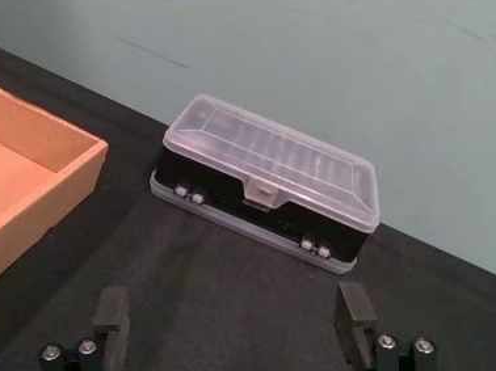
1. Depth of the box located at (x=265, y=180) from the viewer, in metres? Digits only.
0.351
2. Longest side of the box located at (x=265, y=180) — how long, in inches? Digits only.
6.0
